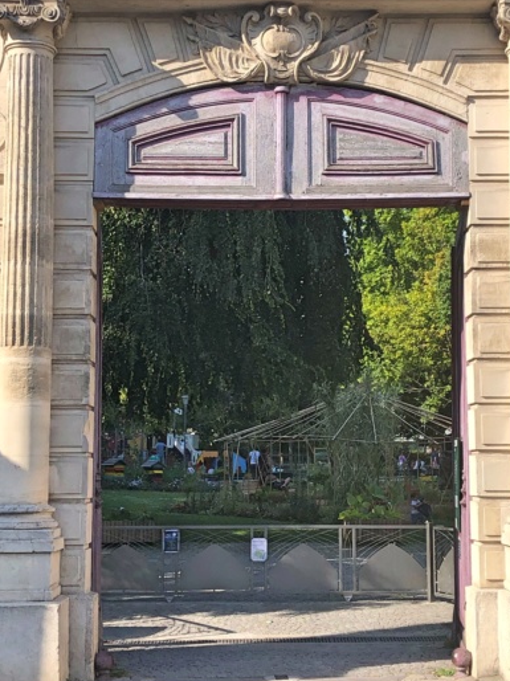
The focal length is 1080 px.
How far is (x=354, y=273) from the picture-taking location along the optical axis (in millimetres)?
18946

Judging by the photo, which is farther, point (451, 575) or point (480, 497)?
point (451, 575)

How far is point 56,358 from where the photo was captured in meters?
9.16

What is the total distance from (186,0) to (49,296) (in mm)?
2781

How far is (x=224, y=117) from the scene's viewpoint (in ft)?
30.9

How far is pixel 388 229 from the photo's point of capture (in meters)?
36.7

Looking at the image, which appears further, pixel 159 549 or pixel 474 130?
pixel 159 549

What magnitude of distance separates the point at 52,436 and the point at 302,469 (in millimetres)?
17971

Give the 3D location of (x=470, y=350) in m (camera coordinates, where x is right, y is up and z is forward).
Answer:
(1.86, -0.09, 9.34)

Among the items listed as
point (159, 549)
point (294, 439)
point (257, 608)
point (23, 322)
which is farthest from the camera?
point (294, 439)

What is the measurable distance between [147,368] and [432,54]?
31.6ft

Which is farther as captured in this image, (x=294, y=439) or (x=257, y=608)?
(x=294, y=439)

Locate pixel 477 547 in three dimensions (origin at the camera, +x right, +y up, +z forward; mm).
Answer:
(1867, -1738, 9131)

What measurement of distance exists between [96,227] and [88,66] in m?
1.40

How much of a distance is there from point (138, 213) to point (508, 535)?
999 centimetres

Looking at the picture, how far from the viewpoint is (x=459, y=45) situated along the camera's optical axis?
31.2ft

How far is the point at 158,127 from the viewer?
9.40 metres

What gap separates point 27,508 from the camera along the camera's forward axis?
8.76 metres

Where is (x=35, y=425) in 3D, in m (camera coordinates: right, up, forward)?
(-1.78, -0.69, 8.86)

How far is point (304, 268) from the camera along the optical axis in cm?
1801

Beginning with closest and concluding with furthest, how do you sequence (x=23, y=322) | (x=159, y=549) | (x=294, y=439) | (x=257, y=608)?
(x=23, y=322)
(x=257, y=608)
(x=159, y=549)
(x=294, y=439)

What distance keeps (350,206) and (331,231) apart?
26.8ft

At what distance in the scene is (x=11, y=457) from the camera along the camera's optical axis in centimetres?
883
